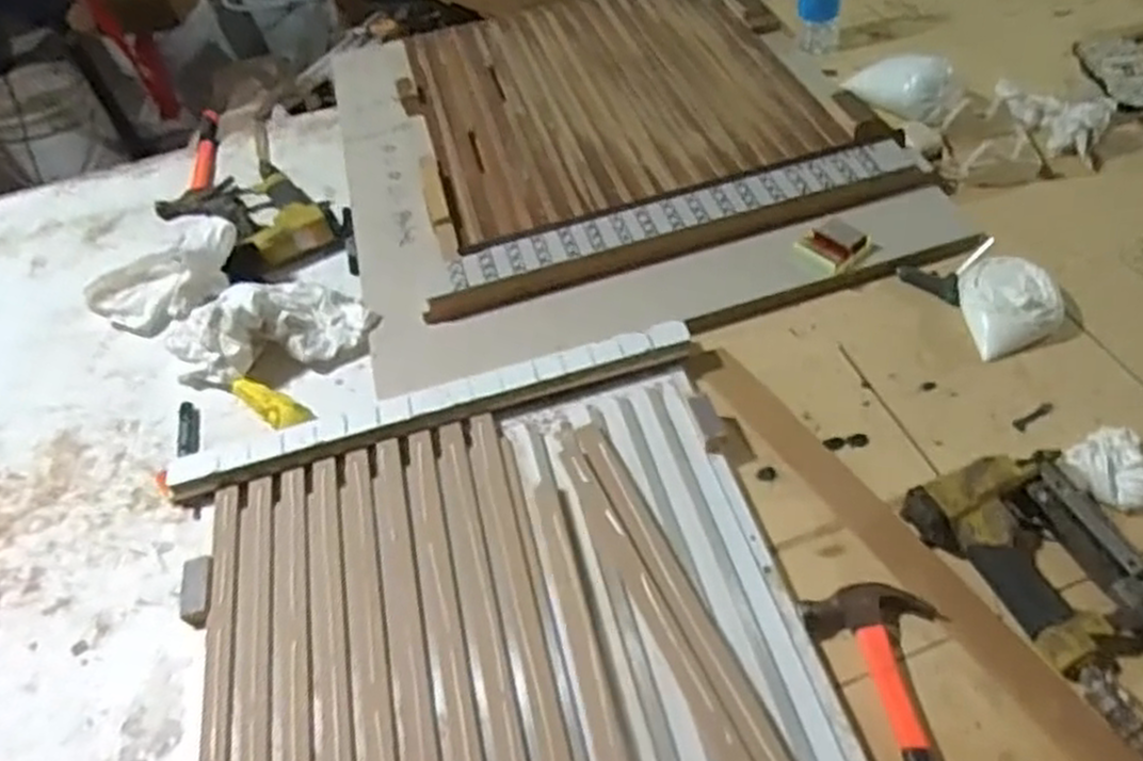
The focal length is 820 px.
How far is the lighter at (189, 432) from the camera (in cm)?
84.2
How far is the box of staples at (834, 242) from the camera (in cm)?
91.3
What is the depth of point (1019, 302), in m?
0.833
